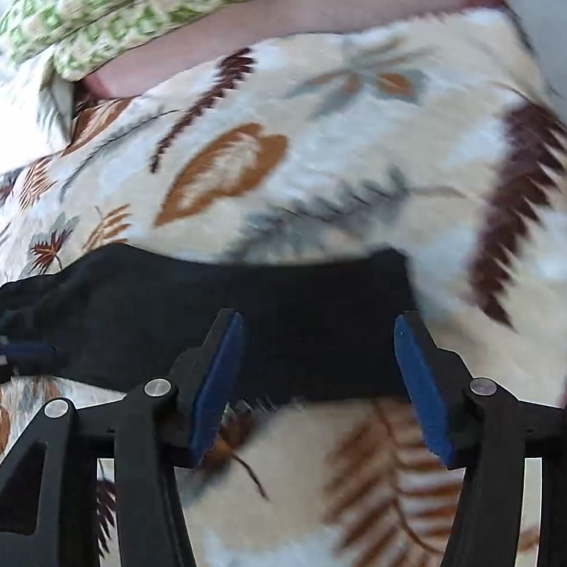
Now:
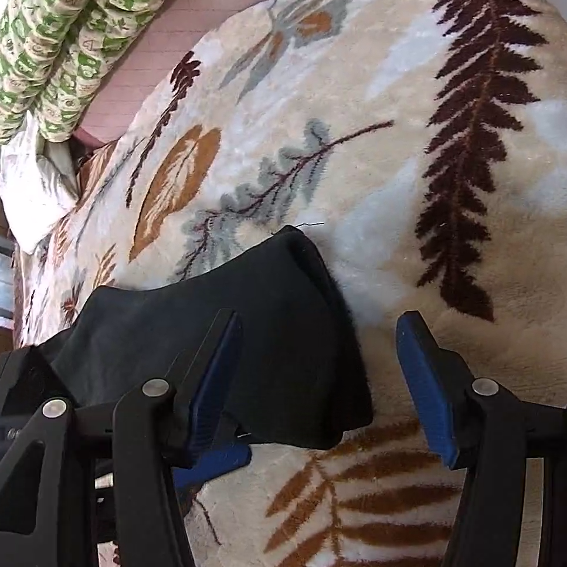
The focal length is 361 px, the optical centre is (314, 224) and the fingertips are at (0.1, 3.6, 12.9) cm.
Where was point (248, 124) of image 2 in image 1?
[322, 145]
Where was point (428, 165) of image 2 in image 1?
[481, 229]
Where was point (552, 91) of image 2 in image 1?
[561, 206]
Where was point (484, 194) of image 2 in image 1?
[512, 256]
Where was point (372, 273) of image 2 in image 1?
[438, 289]
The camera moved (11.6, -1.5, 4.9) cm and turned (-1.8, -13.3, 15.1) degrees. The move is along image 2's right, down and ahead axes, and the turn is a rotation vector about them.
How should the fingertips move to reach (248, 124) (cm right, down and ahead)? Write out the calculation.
Match in image 1: (322, 145)
Lens distortion: small
With the camera's turn undone = (322, 145) rotated by (1.8, 13.3, -15.1) degrees = (384, 120)
Parallax in x = 384 - 248 = 136 px
Pixels from centre = 384 - 314 = 70 px
Depth = (focal length × move right - pixels from centre × move ahead) / parallax = (361 × 11.6 - 70 × 4.9) / 136 = (4187.6 - 343) / 136 = 3844.6 / 136 = 28.3 cm
Right of the camera ≈ -5.4 cm
Down from the camera ≈ -8.2 cm
Offset = (right, down, depth) - fingertips = (-5.4, -8.2, 28.3) - (0.1, 3.6, 12.9) = (-5.5, -11.8, 15.4) cm
Would the fingertips close on that exact spot? no
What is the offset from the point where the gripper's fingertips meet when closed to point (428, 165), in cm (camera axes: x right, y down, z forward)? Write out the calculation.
Match in image 1: (481, 229)
Lens distortion: too large to triangulate
Depth ≈ 15.9 cm
Right of the camera ≈ 5.3 cm
Down from the camera ≈ -2.7 cm
Offset = (right, down, depth) - fingertips = (5.3, -2.7, 15.9) - (0.1, 3.6, 12.9) = (5.2, -6.3, 3.0) cm
Would the fingertips close on that exact spot? no
